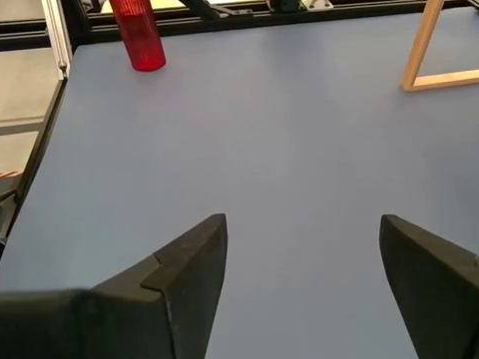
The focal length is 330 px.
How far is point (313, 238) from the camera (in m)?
0.308
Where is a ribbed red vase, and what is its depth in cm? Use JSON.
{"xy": [140, 41], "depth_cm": 45.7}
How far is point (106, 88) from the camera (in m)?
0.461
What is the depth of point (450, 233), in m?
0.313
